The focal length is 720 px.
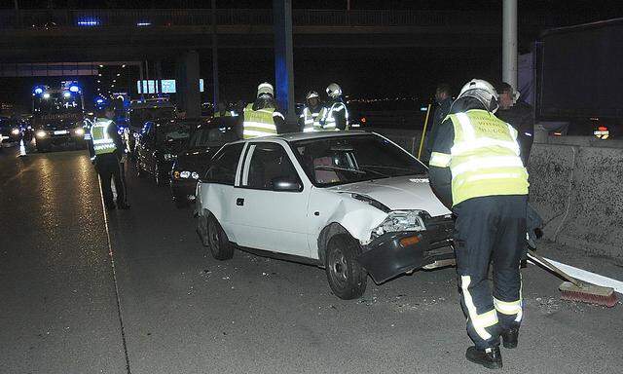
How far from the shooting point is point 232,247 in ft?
27.3

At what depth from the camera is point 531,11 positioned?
52.6 metres

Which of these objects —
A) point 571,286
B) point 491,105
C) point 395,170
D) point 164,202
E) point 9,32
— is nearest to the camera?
point 491,105

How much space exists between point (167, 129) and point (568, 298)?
12.0 metres

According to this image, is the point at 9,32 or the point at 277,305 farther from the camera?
the point at 9,32

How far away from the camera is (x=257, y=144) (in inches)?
311

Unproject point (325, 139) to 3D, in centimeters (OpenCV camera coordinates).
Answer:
(15, -49, 754)

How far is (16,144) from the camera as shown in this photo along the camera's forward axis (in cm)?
4041

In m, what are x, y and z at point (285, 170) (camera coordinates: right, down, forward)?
(-0.27, -0.17, 7.51)

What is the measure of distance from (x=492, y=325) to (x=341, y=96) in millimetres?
7607

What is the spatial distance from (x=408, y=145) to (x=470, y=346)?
8.41m

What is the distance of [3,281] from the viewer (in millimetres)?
7742

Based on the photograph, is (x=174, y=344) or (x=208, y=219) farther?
(x=208, y=219)

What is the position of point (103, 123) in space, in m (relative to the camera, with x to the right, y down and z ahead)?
(-3.62, -1.11, 12.59)

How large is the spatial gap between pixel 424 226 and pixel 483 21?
43.7 m

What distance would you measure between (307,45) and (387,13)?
5484mm

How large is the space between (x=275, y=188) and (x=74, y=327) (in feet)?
7.32

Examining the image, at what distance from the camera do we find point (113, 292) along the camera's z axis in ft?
23.2

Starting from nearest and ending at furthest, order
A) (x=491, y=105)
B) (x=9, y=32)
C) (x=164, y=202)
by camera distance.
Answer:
1. (x=491, y=105)
2. (x=164, y=202)
3. (x=9, y=32)

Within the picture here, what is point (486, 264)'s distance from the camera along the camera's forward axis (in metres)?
4.54

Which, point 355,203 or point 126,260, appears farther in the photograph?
point 126,260

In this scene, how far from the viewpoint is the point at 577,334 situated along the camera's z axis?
17.2 feet

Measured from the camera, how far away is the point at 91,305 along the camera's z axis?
665cm
